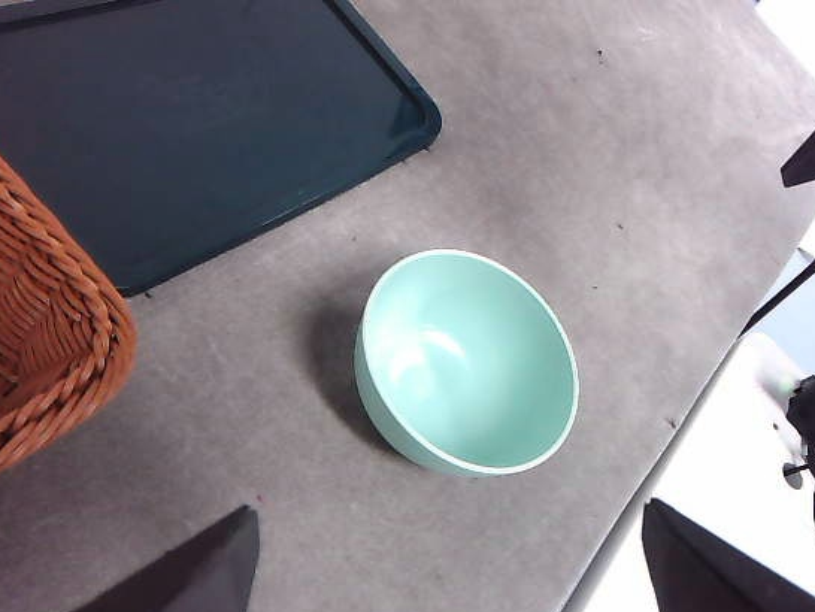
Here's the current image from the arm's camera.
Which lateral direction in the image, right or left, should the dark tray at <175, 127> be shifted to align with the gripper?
right
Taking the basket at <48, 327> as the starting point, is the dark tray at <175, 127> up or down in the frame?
up
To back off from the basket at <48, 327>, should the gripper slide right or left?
right
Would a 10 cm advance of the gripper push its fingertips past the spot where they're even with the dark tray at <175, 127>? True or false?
False.
